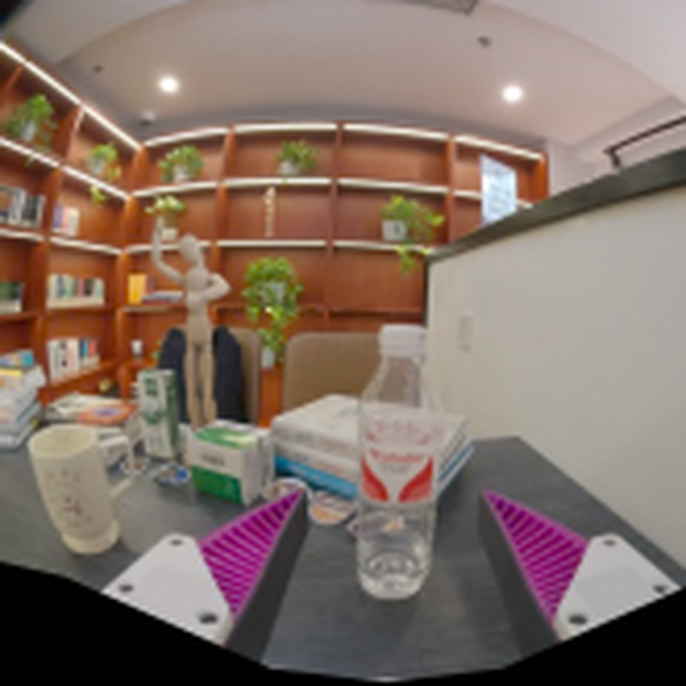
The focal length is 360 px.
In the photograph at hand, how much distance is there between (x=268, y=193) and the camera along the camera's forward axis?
2309 millimetres

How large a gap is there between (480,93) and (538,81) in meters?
0.416

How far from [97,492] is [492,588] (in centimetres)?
37.6

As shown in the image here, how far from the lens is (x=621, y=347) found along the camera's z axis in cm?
35.0

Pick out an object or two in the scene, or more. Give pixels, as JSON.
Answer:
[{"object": "white cup", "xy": [85, 480]}, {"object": "clear glass", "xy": [397, 496]}, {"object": "grey table", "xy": [47, 521]}]

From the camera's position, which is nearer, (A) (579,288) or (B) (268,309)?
(A) (579,288)

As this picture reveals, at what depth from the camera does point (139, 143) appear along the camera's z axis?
212.5cm

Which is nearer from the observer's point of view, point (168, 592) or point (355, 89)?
point (168, 592)

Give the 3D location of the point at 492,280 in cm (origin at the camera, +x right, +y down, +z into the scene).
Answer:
(33.5, -14.4, 76.7)

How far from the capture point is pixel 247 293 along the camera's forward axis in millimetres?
2336

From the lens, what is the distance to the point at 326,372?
3.497ft

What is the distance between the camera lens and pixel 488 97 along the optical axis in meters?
1.826

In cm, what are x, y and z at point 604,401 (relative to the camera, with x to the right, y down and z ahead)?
(33.8, 7.5, 38.0)

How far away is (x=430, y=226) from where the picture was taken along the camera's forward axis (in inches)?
90.07

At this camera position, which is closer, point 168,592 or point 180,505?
point 168,592

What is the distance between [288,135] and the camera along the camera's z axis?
2.307 m

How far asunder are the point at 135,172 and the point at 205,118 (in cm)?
65.9

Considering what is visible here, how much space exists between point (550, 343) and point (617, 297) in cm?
17.5
